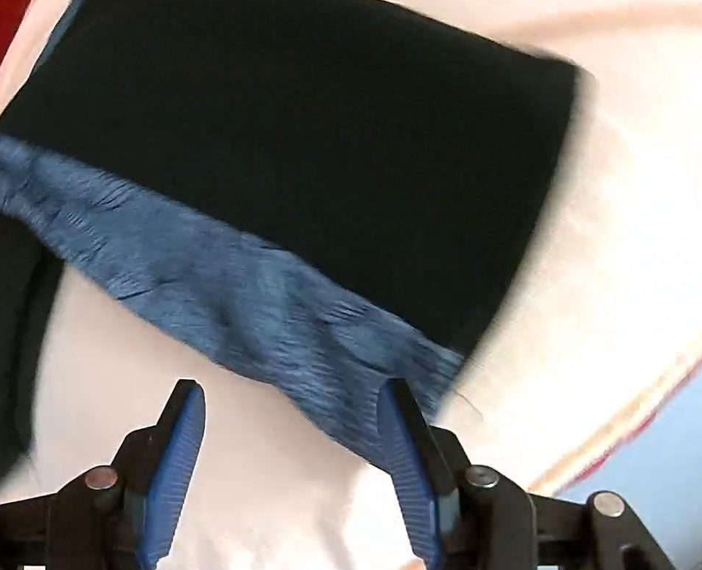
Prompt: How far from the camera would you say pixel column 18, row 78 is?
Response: 11.2 inches.

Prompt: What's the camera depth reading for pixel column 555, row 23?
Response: 4.9 inches.

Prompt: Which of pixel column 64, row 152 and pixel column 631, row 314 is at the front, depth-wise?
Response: Pixel column 631, row 314.

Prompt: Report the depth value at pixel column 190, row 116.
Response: 6.7 inches.

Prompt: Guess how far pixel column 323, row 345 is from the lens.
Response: 5.9 inches.

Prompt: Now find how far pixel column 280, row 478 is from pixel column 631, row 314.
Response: 6.0 inches.

